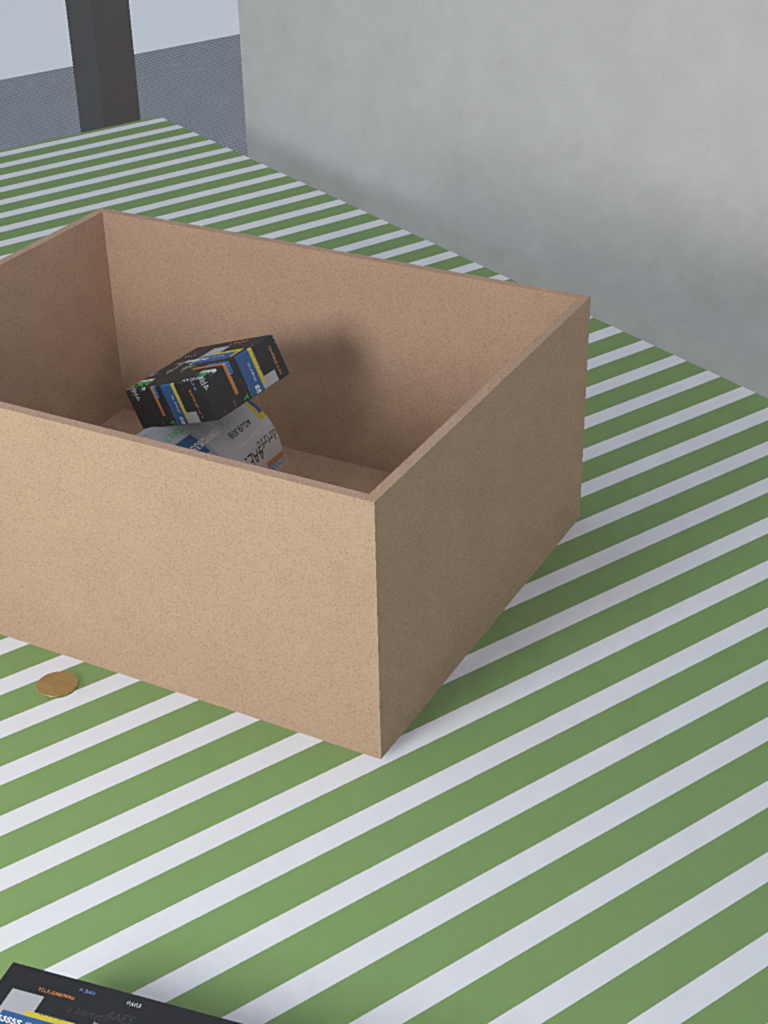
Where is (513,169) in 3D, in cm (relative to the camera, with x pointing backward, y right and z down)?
(-166.8, 13.6, -36.1)

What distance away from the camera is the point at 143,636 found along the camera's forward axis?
0.95 metres

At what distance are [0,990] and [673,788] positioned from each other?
1.239 ft

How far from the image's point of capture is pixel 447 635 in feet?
3.12

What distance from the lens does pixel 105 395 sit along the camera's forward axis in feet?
4.13

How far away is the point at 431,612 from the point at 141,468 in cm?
18.6

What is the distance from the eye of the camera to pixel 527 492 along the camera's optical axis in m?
1.02

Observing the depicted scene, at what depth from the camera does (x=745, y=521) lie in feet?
3.68

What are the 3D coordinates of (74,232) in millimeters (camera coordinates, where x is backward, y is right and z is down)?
(-1178, -230, -208)

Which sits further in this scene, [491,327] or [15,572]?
[491,327]

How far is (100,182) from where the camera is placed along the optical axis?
178.0 cm

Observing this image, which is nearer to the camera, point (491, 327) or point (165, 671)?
point (165, 671)

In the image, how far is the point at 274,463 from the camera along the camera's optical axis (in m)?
1.11

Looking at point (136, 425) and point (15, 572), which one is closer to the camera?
point (15, 572)

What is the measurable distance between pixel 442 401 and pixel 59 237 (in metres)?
0.31

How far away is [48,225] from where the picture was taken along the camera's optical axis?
1.67m

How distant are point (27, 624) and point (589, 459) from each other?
446 millimetres
